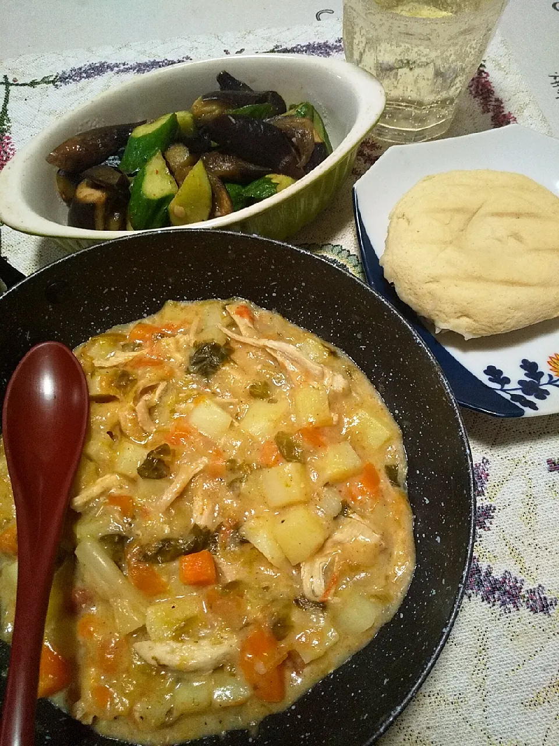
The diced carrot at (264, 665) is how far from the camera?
12 inches
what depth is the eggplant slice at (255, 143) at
16 inches
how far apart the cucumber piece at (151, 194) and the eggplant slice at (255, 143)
3 inches
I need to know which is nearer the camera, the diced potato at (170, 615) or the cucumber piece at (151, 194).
The diced potato
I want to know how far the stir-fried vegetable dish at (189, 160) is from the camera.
16 inches
